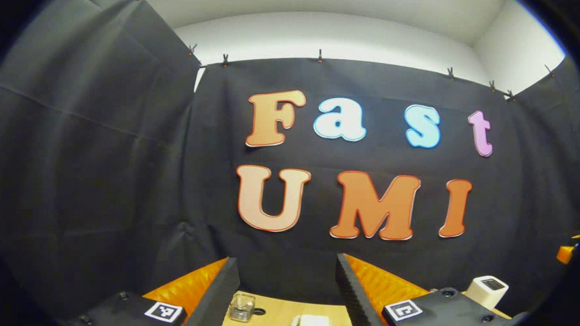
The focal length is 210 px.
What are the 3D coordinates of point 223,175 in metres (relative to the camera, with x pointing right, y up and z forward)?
(-0.321, -0.069, 0.960)

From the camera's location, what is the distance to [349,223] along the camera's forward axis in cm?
78.4

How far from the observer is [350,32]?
182.7 centimetres

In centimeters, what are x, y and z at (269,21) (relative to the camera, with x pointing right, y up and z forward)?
(-23.6, 200.2, 201.5)

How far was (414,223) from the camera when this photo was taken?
741 millimetres

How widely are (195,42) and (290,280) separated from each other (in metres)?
3.04

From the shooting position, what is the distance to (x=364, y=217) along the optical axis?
0.78m

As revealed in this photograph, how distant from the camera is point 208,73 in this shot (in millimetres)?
1074

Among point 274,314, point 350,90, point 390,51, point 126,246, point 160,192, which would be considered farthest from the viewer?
point 390,51

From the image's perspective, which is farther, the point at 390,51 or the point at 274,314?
the point at 390,51

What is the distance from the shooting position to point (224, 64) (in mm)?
1106

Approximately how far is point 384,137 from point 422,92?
37.9 cm

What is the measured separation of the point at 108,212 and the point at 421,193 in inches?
47.22

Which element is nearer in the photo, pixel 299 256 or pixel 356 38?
pixel 299 256

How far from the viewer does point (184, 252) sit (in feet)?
2.67

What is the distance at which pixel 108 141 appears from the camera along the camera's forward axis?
490mm

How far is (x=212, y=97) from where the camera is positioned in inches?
40.56

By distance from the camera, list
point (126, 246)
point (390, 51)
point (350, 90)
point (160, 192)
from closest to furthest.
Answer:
point (126, 246), point (160, 192), point (350, 90), point (390, 51)

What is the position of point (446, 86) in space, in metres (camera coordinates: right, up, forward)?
(0.847, 0.469, 0.806)

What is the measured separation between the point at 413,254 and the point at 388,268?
0.430 feet

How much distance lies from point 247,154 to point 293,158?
0.725 ft

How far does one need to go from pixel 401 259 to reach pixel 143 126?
1.25 metres

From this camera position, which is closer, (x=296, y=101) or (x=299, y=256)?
(x=299, y=256)
